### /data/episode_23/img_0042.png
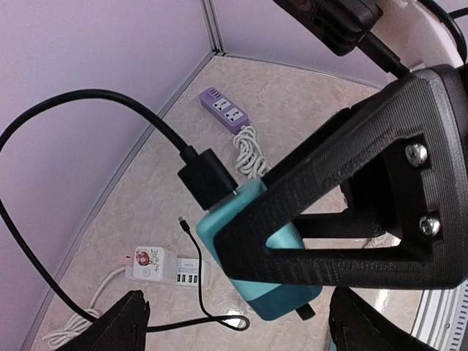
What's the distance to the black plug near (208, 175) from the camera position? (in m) 0.088 m.
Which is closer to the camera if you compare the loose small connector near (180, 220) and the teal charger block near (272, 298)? The teal charger block.
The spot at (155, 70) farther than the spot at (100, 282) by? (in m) 0.167 m.
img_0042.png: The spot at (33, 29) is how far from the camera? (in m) 0.304 m.
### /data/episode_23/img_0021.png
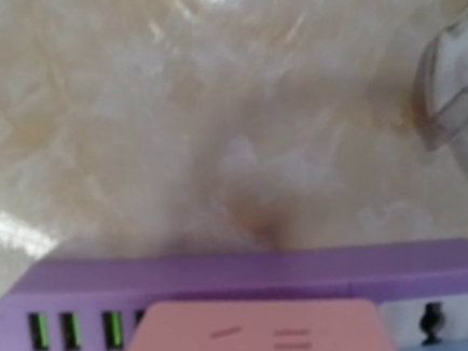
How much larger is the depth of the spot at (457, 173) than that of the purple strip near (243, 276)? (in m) 0.029 m.
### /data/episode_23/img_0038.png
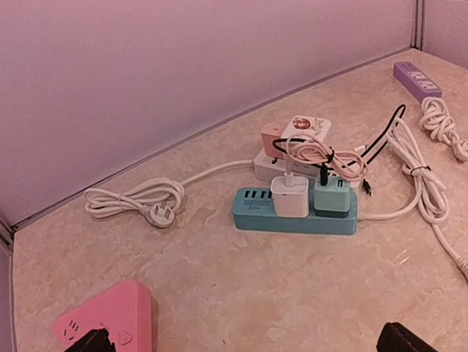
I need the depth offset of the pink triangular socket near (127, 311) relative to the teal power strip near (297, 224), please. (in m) -0.082 m.
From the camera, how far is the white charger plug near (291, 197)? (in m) 0.354 m.
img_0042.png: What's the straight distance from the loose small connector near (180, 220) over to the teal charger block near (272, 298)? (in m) 0.454 m.
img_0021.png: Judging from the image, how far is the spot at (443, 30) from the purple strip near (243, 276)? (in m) 0.092 m.
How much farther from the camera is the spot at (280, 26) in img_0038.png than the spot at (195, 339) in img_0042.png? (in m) 0.218 m.
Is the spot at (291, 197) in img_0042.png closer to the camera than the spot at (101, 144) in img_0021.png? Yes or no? Yes.
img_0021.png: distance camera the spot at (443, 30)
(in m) 0.154 m.
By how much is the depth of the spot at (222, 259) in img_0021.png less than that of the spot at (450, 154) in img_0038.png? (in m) 0.274 m.
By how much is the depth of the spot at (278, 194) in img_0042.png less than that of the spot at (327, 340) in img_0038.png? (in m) 0.216 m.
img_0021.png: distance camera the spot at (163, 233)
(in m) 0.175 m.
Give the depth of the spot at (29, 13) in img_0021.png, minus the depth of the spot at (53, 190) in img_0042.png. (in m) -0.293 m.
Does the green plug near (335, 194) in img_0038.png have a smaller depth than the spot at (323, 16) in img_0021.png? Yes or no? No.
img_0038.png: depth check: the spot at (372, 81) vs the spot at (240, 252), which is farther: The spot at (372, 81).
